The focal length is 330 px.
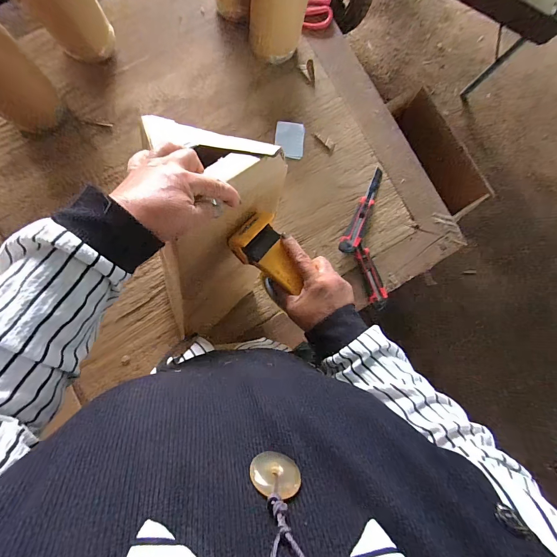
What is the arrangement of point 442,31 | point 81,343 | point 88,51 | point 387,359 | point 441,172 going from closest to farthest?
point 81,343
point 387,359
point 88,51
point 441,172
point 442,31

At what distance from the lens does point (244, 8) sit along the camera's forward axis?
0.659 metres

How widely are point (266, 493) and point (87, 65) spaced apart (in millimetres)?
871

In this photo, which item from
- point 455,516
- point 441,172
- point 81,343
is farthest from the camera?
point 441,172

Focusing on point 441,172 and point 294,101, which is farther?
point 441,172

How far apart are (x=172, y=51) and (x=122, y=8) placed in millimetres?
133

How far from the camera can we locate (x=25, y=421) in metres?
0.249

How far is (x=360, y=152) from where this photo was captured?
0.751m

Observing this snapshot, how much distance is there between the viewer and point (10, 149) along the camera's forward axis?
2.253 feet

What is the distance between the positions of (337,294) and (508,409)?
5.051 ft

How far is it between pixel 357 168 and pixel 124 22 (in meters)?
0.599

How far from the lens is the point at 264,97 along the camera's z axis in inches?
29.10

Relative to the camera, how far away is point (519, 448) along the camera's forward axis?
57.43 inches

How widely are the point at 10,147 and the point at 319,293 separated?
73.4cm

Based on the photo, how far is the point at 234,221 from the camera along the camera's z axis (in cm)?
42.3

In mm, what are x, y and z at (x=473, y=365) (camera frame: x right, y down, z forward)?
(971, 435, 1630)

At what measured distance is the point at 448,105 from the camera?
1.459 metres

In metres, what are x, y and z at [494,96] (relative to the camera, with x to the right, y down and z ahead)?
(0.912, -0.770, 1.380)

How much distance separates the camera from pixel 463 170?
0.902m

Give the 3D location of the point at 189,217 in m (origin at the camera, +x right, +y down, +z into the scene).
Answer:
(-0.085, -0.058, 0.311)

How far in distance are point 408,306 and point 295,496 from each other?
5.181 feet

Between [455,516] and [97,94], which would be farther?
[97,94]

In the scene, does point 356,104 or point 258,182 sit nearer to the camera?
point 258,182
